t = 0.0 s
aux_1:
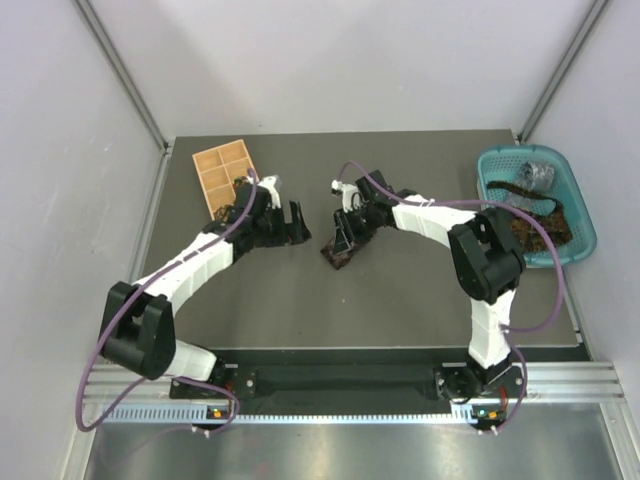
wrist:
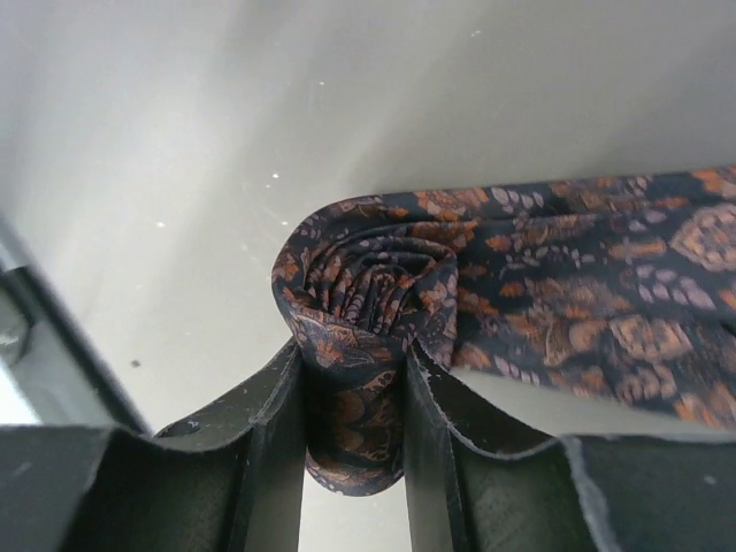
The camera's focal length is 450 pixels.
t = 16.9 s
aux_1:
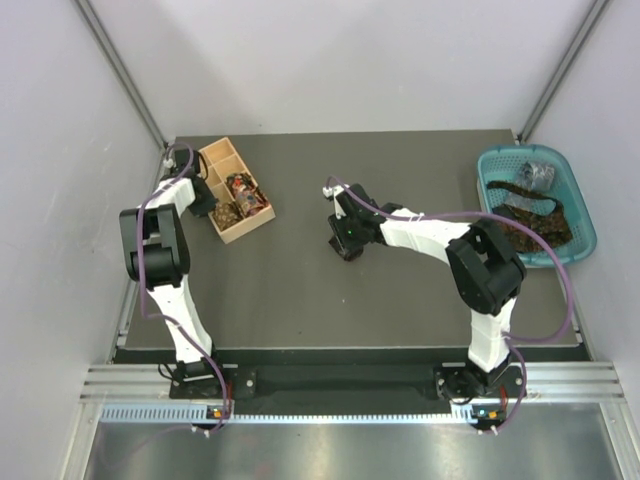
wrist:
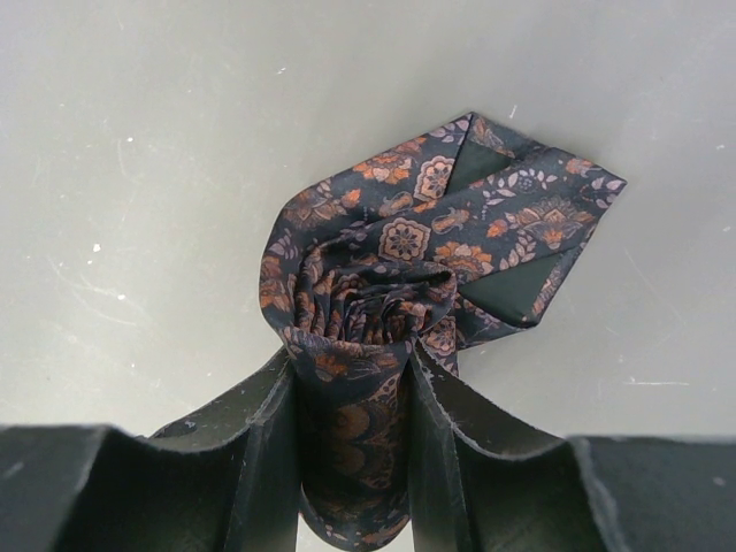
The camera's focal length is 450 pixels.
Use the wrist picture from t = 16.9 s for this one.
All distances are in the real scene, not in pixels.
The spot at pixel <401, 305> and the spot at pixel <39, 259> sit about 15 centimeters from each other.
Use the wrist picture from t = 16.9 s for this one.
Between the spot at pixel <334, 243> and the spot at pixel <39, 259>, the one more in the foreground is the spot at pixel <334, 243>.
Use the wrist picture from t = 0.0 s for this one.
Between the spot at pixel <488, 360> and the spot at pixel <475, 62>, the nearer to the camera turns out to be the spot at pixel <475, 62>.
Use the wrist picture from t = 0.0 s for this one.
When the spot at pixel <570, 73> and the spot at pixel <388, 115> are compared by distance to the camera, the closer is the spot at pixel <570, 73>.
